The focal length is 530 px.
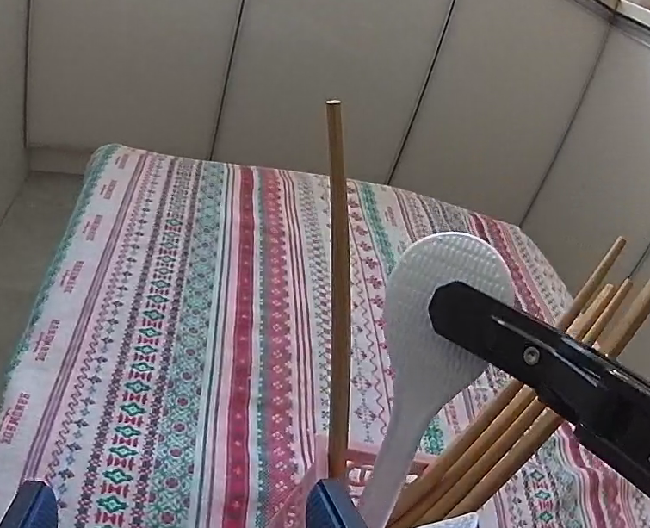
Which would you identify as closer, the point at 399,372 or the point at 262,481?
the point at 399,372

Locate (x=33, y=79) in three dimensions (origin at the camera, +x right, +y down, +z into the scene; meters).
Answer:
(-0.555, -0.398, 0.913)

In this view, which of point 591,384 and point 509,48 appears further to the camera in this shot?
point 509,48

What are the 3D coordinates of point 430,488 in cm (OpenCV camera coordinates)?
(5.1, 9.6, 21.9)

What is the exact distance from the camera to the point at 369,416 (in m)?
0.377

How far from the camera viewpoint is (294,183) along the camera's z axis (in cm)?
62.2

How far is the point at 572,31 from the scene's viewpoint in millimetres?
1051

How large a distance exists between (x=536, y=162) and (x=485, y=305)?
1225 mm

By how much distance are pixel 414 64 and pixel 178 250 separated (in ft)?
2.631

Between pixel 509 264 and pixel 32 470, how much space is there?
583 millimetres

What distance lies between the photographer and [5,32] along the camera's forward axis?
2.413 ft

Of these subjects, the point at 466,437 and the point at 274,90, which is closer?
the point at 466,437

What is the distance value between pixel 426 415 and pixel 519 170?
120.1cm

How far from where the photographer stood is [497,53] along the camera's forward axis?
1.067 m

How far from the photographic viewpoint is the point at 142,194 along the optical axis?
0.504 m

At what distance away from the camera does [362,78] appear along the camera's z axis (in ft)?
3.478

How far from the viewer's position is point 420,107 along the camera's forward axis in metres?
1.121
